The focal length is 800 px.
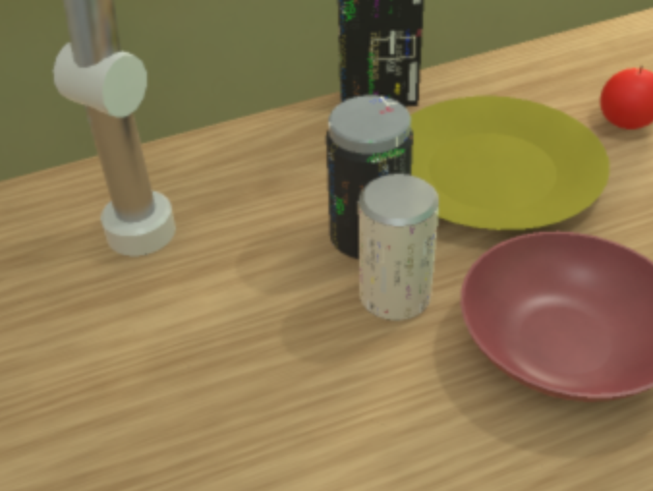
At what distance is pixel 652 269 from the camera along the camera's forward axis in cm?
71.1

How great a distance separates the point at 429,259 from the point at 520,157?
0.851 ft

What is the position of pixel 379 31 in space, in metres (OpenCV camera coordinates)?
(0.059, -0.239, 0.914)

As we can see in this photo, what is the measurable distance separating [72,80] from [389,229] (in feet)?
0.985

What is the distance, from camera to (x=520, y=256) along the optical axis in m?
0.745

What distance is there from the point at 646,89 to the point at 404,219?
0.394 metres

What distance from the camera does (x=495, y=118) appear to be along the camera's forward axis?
37.01 inches

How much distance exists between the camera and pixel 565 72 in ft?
3.365

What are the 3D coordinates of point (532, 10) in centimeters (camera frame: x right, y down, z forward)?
(34.5, -39.5, 138.8)

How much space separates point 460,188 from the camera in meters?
0.862

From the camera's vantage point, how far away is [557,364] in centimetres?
68.7

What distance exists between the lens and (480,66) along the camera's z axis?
3.426 feet

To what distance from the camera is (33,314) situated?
75.4 centimetres

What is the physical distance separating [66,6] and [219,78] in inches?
23.09
